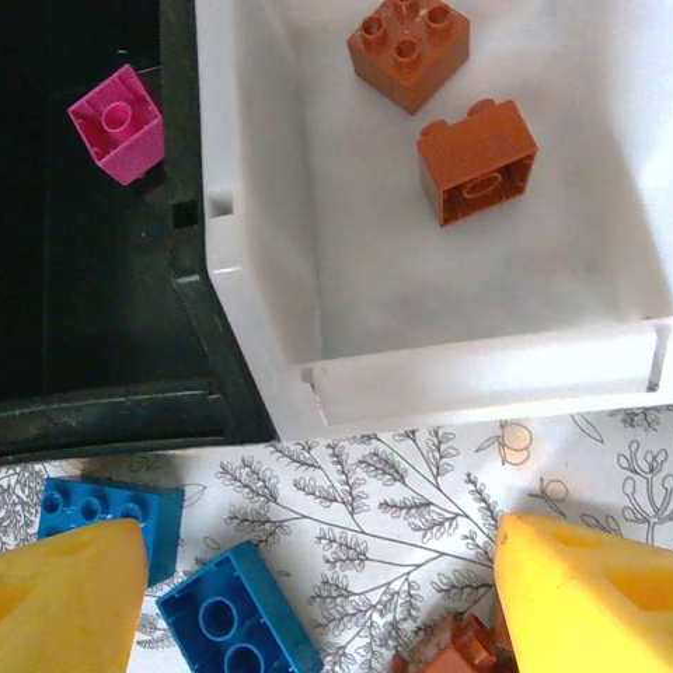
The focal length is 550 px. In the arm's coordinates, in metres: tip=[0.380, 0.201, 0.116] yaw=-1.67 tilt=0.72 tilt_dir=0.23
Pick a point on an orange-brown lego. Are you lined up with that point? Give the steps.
Orange-brown lego: pixel (476, 160)
Spot straight below the gripper: (396, 504)
Offset right in the image ≈ 0.034 m
Offset up in the image ≈ 0.103 m
Image right, in the arm's axes = (cos(yaw), sin(yaw)) = (cos(-1.67), sin(-1.67)) = (-0.099, -0.995)
Image up, in the arm's axes = (-sin(yaw), cos(yaw)) = (0.995, -0.099)
Move = offset right * image right + offset up * image up = 0.034 * (-0.099, -0.995) + 0.103 * (0.995, -0.099) = (0.099, -0.044) m
Goal = tip + move = (0.380, 0.201) + (0.099, -0.044) = (0.479, 0.157) m
Distance to move = sqrt(0.099^2 + (-0.044)^2) = 0.108 m
Lined up (within 0.02 m)? 0.108 >= 0.02, so no
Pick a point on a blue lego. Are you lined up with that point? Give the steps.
Blue lego: pixel (230, 617)
Spot straight below the gripper: (396, 504)
Offset right in the image ≈ -0.054 m
Offset up in the image ≈ -0.035 m
Image right, in the arm's axes = (cos(yaw), sin(yaw)) = (cos(-1.67), sin(-1.67)) = (-0.099, -0.995)
Image up, in the arm's axes = (-sin(yaw), cos(yaw)) = (0.995, -0.099)
Move = offset right * image right + offset up * image up = -0.054 * (-0.099, -0.995) + (-0.035) * (0.995, -0.099) = (-0.029, 0.057) m
Goal = tip + move = (0.380, 0.201) + (-0.029, 0.057) = (0.351, 0.258) m
Distance to move = sqrt((-0.029)^2 + 0.057^2) = 0.064 m
Lined up (within 0.02 m)? 0.064 >= 0.02, so no
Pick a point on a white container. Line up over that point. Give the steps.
White container: pixel (592, 293)
Spot straight below the gripper: (396, 504)
Offset right in the image ≈ 0.069 m
Offset up in the image ≈ 0.068 m
Image right, in the arm's axes = (cos(yaw), sin(yaw)) = (cos(-1.67), sin(-1.67)) = (-0.099, -0.995)
Image up, in the arm's axes = (-sin(yaw), cos(yaw)) = (0.995, -0.099)
Move = offset right * image right + offset up * image up = 0.069 * (-0.099, -0.995) + 0.068 * (0.995, -0.099) = (0.061, -0.075) m
Goal = tip + move = (0.380, 0.201) + (0.061, -0.075) = (0.441, 0.126) m
Distance to move = sqrt(0.061^2 + (-0.075)^2) = 0.097 m
Lined up before moving (within 0.02 m)? 0.097 >= 0.02, so no
